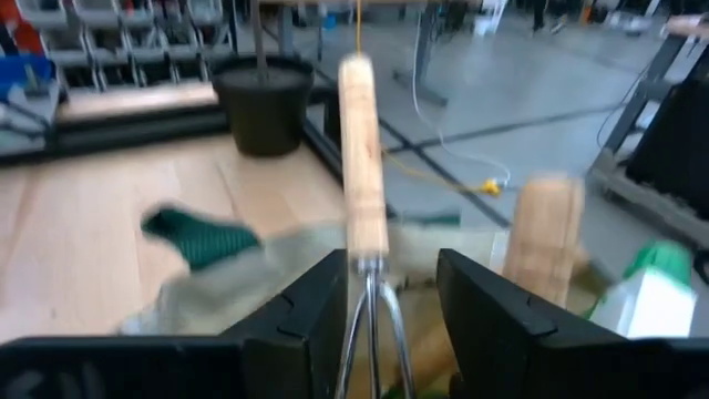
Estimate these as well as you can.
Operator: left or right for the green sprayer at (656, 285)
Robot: Right
